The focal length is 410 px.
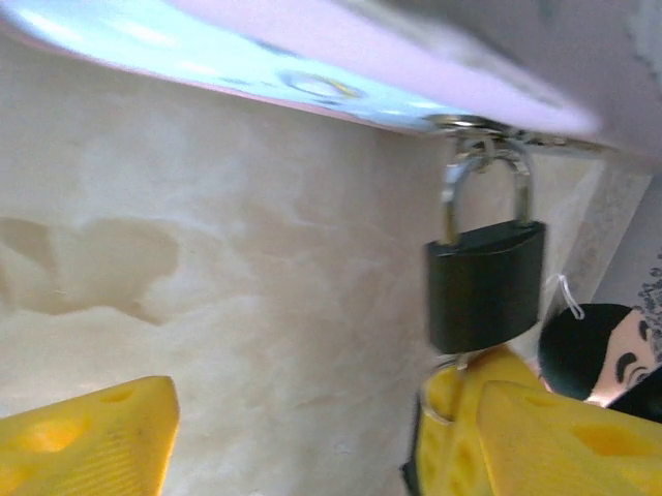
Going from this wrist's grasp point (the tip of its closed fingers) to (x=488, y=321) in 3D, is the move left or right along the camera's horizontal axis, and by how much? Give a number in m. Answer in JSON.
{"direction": "right", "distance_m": 0.040}

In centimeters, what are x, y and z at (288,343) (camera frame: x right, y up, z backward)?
(-1.4, -3.5, -15.3)

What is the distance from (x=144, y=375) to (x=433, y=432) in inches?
3.54

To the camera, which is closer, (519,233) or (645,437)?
(645,437)

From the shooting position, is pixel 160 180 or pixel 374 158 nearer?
pixel 160 180

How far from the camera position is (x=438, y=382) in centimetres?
12.6

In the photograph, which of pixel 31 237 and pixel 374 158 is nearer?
pixel 31 237

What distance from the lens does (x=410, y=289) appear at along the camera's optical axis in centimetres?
20.1

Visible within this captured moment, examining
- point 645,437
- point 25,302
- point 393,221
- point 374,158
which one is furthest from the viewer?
point 393,221

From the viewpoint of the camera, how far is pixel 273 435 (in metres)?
0.166

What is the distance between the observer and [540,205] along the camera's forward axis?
283mm

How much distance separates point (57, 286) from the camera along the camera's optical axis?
0.092m

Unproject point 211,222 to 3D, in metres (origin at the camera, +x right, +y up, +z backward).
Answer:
(-0.031, 0.008, -0.114)

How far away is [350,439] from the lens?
21.1cm

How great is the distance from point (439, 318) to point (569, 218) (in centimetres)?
29.9

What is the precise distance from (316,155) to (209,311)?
5.9 centimetres

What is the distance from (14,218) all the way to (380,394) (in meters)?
0.184

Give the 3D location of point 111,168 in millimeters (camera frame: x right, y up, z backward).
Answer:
(-48, 19, -92)

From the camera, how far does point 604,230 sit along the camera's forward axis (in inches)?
17.61

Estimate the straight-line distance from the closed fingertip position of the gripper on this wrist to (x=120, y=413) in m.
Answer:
0.043

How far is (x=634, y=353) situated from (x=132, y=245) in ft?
1.385

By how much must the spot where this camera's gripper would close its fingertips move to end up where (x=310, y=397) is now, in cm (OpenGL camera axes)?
(-0.7, -2.8, -8.1)

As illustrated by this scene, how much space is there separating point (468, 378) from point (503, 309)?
0.078 feet

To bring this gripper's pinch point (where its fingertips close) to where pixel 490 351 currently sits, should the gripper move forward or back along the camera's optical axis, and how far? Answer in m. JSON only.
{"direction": "forward", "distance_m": 0.018}

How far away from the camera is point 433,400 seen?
0.421 feet

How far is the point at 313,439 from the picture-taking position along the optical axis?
0.187 m

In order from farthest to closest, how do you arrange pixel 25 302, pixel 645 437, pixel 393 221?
pixel 393 221 → pixel 25 302 → pixel 645 437
